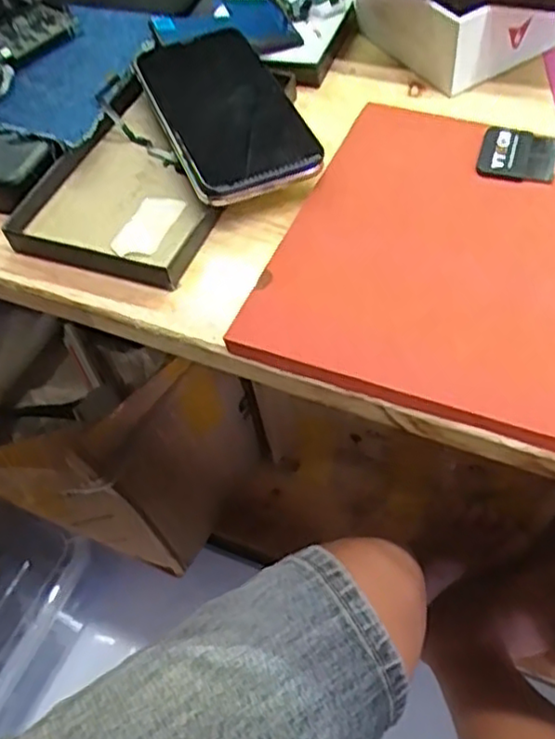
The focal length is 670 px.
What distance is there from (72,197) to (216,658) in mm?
259

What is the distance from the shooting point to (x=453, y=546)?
2.505 ft

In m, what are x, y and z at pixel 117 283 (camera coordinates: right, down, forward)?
(-0.082, -0.043, 0.360)

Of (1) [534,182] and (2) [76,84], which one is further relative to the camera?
(2) [76,84]

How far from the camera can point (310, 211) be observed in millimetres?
358

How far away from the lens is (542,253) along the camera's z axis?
0.33 meters

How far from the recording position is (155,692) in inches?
13.18

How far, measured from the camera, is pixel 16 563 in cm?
85.1

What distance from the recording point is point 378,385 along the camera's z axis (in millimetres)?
293

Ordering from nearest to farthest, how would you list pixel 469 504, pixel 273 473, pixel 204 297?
pixel 204 297
pixel 469 504
pixel 273 473

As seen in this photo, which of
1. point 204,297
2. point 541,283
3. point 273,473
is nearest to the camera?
point 541,283

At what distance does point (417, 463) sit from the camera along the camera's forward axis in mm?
789

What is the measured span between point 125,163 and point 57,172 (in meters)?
0.04

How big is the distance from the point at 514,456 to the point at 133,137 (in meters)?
0.28

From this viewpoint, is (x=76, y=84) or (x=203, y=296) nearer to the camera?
(x=203, y=296)

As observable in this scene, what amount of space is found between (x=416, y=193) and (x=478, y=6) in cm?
11.5

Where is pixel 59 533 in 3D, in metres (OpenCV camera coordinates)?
(-0.277, 0.210, 0.864)

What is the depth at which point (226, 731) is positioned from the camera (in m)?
0.32

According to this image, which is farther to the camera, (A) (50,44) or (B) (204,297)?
(A) (50,44)

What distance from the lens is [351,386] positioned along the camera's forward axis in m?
0.30

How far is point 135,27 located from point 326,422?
0.49 meters

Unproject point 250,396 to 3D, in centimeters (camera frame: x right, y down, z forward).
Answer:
(-3.1, 3.4, 80.4)

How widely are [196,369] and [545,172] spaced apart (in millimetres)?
450
